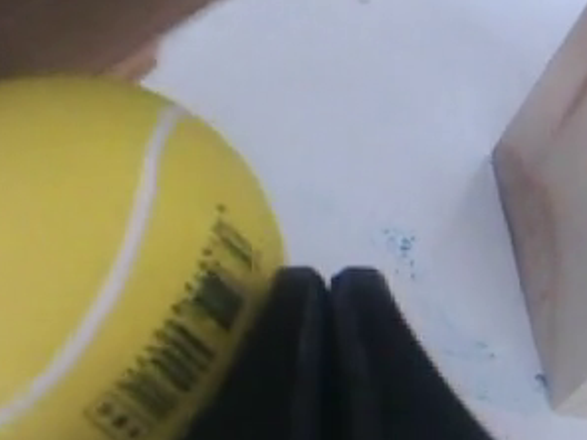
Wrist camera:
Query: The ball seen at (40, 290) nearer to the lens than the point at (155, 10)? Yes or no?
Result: yes
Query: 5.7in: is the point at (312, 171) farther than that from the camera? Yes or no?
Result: yes
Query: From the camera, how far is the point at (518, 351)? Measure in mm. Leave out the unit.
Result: 188
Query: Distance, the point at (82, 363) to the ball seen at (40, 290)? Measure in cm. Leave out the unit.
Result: 0.8
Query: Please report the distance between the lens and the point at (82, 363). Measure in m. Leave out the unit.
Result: 0.098
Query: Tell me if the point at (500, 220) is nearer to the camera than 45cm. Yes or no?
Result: yes
